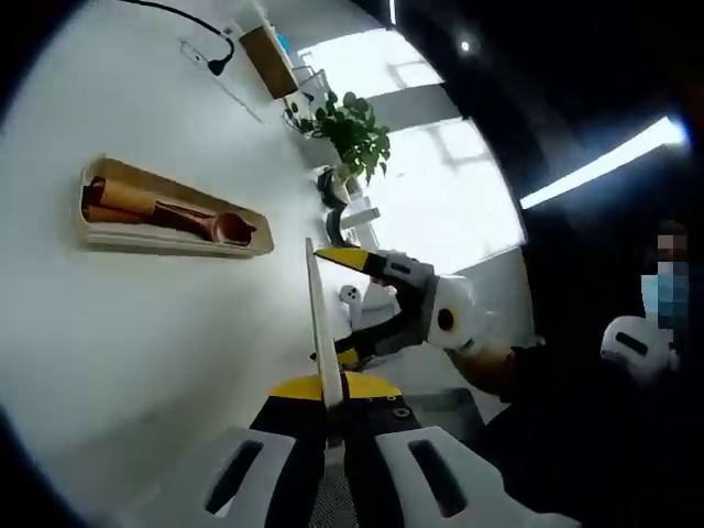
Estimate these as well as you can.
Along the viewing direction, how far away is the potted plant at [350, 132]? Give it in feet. 2.6 feet
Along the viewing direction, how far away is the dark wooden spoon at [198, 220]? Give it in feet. 0.6 feet
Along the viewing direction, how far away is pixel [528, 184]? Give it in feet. 6.7 feet
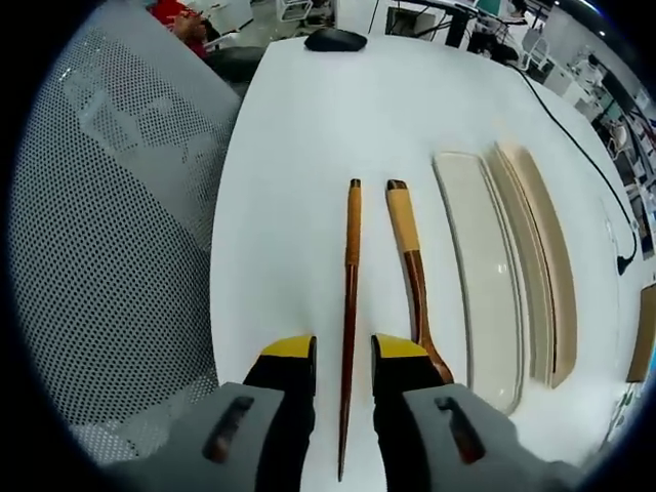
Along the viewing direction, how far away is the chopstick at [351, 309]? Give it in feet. 0.4 feet
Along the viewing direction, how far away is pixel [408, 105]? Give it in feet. 0.6 feet
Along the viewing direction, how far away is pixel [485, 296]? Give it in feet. 0.4 feet
